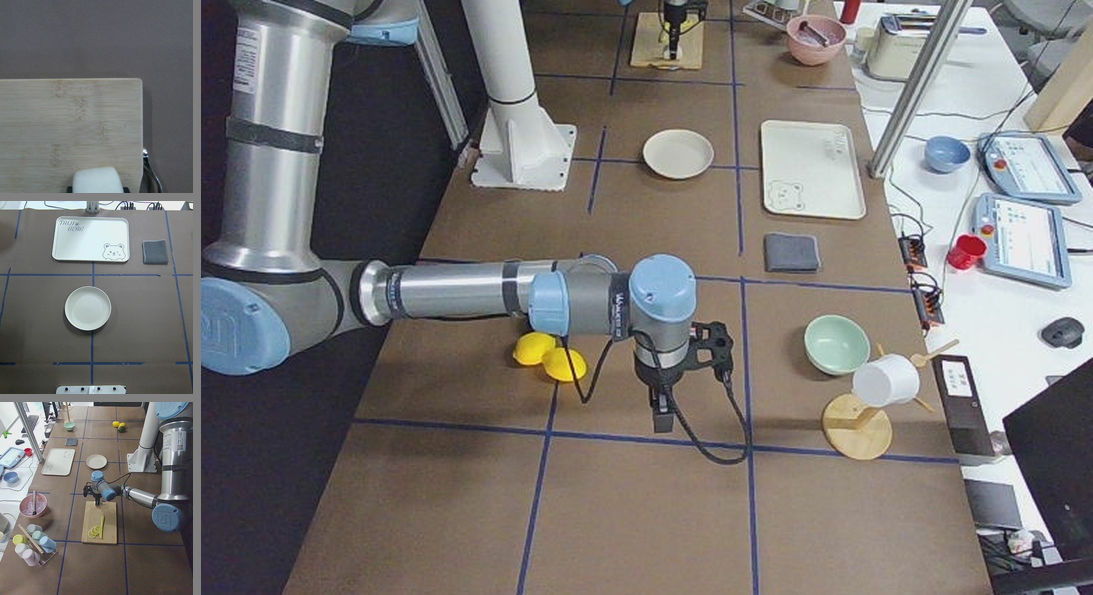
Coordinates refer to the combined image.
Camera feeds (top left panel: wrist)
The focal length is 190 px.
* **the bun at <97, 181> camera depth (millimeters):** 141
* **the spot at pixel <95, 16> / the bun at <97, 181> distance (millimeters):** 141
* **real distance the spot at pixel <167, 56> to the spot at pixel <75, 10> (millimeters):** 94
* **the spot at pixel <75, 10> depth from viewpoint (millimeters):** 171
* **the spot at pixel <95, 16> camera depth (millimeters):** 172
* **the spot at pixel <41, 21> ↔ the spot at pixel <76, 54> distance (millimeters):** 44
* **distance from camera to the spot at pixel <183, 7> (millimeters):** 177
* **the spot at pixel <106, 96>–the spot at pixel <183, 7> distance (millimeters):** 112
